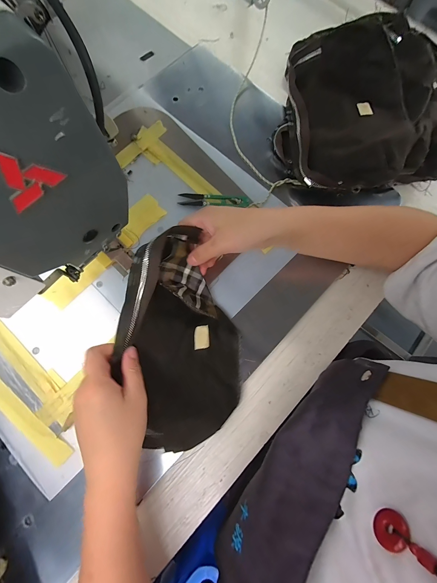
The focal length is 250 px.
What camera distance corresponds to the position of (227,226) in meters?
0.27

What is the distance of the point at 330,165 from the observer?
351 mm

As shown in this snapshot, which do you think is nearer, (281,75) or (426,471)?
(426,471)

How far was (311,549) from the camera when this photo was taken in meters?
0.19

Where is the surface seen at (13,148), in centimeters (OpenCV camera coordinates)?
(-10.8, -7.5, 13.0)

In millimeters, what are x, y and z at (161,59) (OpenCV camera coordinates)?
(-102, -417, 443)

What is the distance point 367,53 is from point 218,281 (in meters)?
0.40

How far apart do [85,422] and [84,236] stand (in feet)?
0.56

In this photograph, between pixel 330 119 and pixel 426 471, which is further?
pixel 330 119

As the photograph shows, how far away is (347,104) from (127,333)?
1.490 feet

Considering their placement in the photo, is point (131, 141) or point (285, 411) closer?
point (285, 411)

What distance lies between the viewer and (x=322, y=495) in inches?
8.48

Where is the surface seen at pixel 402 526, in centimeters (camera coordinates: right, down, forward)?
(12.8, 16.4, 17.1)

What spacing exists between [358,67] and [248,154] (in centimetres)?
19.9

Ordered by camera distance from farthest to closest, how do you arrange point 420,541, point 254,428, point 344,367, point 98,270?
point 98,270, point 254,428, point 344,367, point 420,541

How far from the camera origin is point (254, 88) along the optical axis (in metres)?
0.42

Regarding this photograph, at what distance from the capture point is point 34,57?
0.12 metres

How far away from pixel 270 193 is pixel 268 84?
0.808ft

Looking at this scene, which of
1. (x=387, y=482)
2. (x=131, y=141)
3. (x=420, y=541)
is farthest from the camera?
(x=131, y=141)

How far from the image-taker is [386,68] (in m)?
0.35

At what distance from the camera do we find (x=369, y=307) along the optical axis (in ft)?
1.16

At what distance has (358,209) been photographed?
294 mm

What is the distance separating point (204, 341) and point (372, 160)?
0.33m
